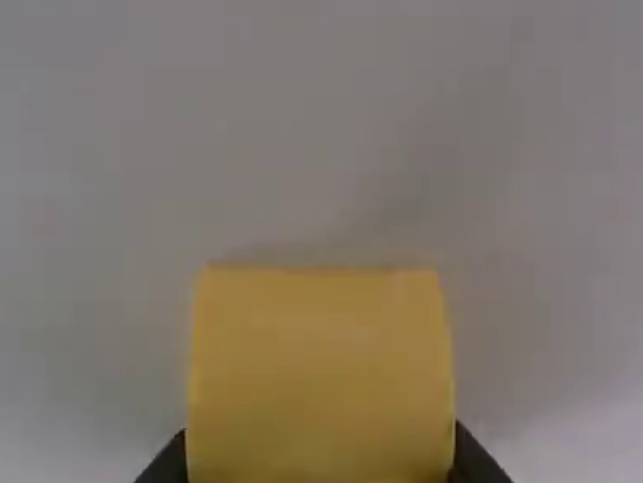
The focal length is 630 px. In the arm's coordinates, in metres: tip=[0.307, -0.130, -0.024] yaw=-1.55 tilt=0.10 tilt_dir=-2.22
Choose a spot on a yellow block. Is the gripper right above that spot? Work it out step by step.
Yellow block: at (320, 377)
Where the gripper would land: (320, 457)
Offset right in the picture ≈ 0.000 m
Offset up in the picture ≈ 0.026 m
Picture right, in the arm's axes = (cos(yaw), sin(yaw)) = (cos(-1.55), sin(-1.55)) = (0.021, -1.000)
Picture up, in the arm's axes = (-sin(yaw), cos(yaw)) = (1.000, 0.021)
Move = offset right * picture right + offset up * picture up = 0.000 * (0.021, -1.000) + 0.026 * (1.000, 0.021) = (0.026, 0.001) m
Target = tip + move = (0.307, -0.130) + (0.026, 0.001) = (0.333, -0.129) m
Distance to move = sqrt(0.026^2 + 0.001^2) = 0.026 m
Lined up (within 0.02 m)? 0.026 >= 0.02, so no
